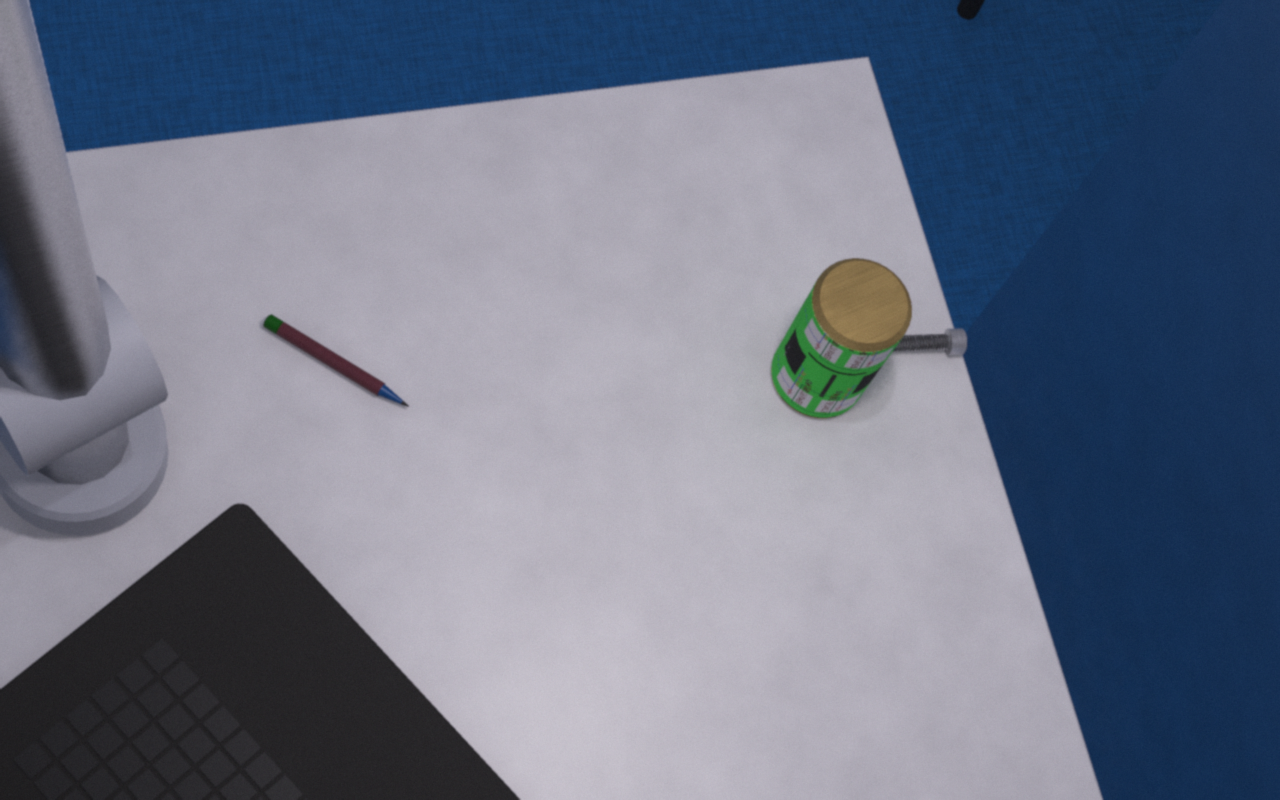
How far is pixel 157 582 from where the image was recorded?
1239 mm

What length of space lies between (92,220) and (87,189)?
24 millimetres

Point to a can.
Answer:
(841, 337)

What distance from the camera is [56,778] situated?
3.882ft

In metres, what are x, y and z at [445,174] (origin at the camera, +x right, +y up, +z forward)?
(-0.136, 0.157, 1.396)

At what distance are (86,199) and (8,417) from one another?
11.07 inches

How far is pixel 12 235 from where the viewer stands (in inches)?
37.82

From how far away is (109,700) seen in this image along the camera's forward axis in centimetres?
120.6

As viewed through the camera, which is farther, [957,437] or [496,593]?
[957,437]

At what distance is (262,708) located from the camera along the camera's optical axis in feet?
4.005

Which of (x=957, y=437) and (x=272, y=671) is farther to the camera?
(x=957, y=437)

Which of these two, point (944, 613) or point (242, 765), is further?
point (944, 613)

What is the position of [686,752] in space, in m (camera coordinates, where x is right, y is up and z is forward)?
(0.029, -0.223, 1.268)

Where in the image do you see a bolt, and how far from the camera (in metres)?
(935,342), 1.397 metres

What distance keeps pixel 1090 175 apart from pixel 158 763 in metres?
1.030

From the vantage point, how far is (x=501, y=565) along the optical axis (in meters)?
1.294

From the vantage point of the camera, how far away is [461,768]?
122.8 cm

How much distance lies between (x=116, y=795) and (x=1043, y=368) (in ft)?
3.599

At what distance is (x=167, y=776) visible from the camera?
3.919 ft
